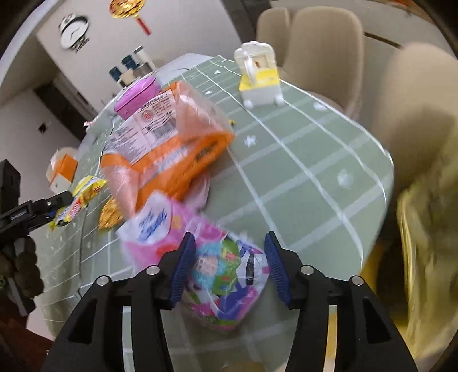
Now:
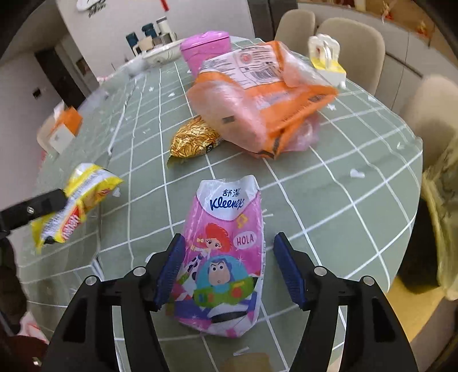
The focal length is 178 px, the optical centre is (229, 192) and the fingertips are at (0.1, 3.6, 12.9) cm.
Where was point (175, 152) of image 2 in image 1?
[102, 225]
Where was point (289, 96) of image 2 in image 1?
[181, 154]
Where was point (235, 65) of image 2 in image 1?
[137, 128]
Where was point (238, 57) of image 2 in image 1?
[140, 118]
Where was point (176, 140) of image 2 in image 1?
[104, 214]
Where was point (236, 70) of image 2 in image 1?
[138, 134]
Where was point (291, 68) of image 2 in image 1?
[181, 119]
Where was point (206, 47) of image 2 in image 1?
[132, 105]
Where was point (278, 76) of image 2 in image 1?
[176, 127]
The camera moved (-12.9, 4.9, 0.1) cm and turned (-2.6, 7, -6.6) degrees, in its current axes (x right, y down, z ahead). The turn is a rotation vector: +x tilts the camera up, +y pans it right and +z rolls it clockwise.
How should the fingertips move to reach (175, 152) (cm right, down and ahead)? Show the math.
Same point in image 1: (102, 225)
Lens distortion: too large to triangulate
Estimated depth ≈ 15.4 cm
Right of the camera ≈ -4.9 cm
Down from the camera ≈ -3.6 cm
From the fingertips = (right, down, depth) - fingertips = (-4.9, -3.6, 15.4) - (0.1, 3.6, 12.9) = (-5.0, -7.2, 2.5) cm
Between the fingers? no
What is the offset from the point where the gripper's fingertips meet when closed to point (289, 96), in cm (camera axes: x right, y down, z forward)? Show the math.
Same point in image 1: (181, 154)
Lens distortion: too large to triangulate
Estimated depth ≈ 16.3 cm
Right of the camera ≈ 6.4 cm
Down from the camera ≈ -10.3 cm
From the fingertips = (right, down, depth) - fingertips = (6.4, -10.3, 16.3) - (0.1, 3.6, 12.9) = (6.3, -13.9, 3.4) cm
Between the fingers? no
